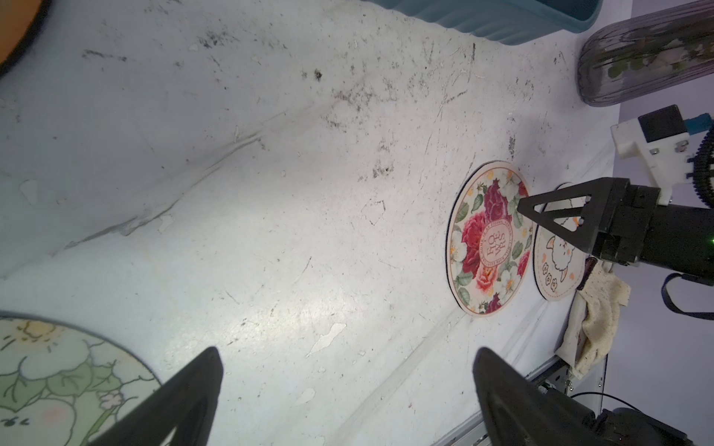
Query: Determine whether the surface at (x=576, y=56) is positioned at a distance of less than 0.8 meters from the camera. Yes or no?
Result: yes
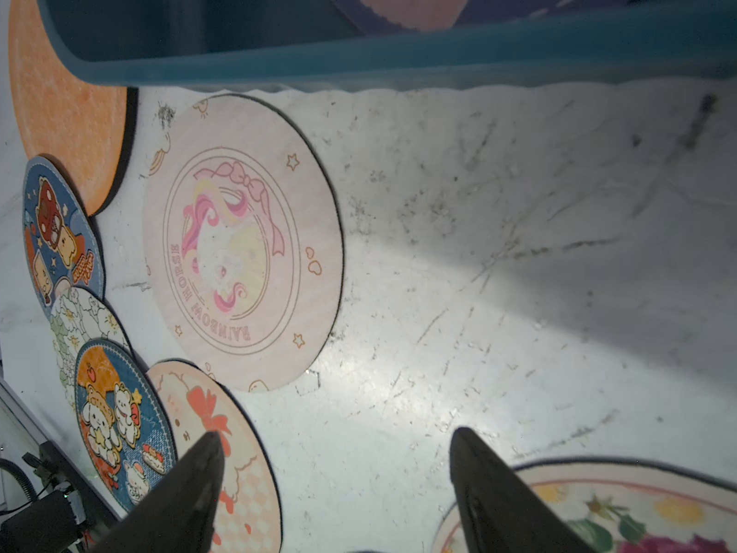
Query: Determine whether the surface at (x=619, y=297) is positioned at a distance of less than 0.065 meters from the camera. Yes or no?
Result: no
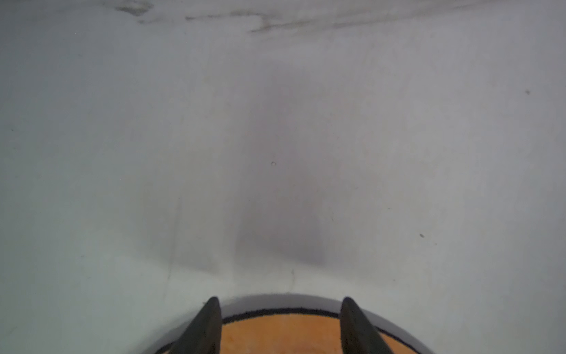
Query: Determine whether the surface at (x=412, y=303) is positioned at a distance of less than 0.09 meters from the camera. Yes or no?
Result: no
